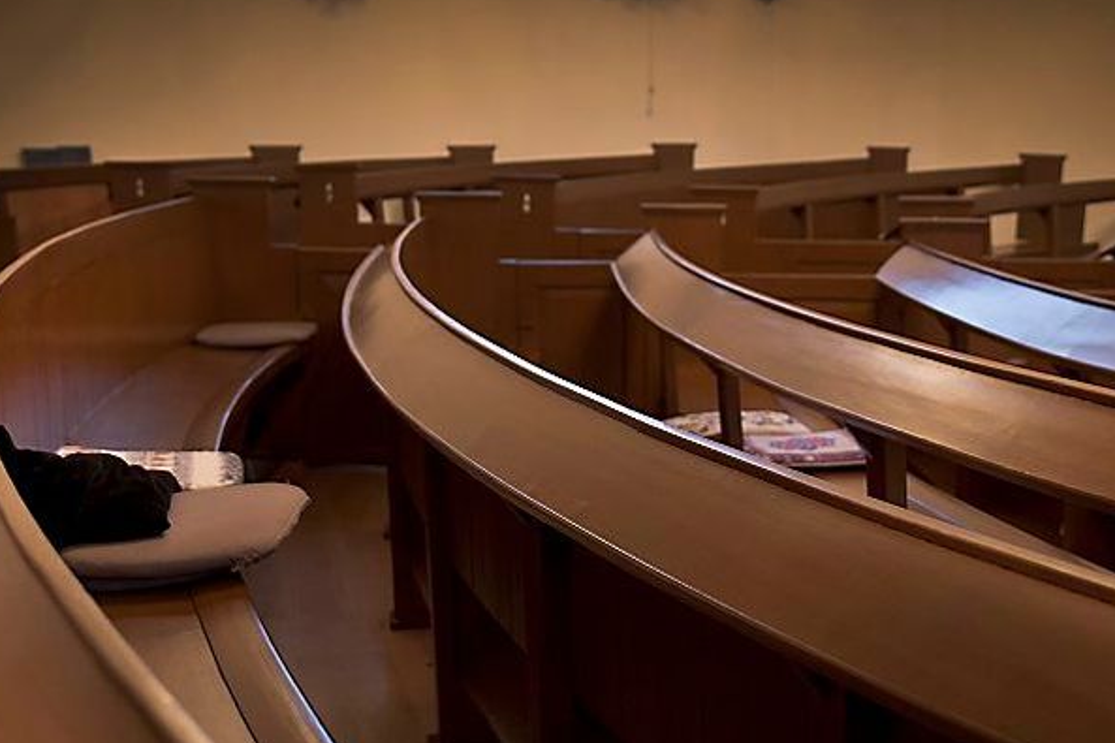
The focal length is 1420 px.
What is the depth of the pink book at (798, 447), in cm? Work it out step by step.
Endpoints: (746, 451), (860, 446)
Physical span ≈ 29.7 cm
Span in pixels = √((860 − 746)² + (451 − 446)²) = 114 px
Depth = focal length × physical span ÷ span in pixels = 1420 × 29.7 ÷ 114 = 369.9 cm
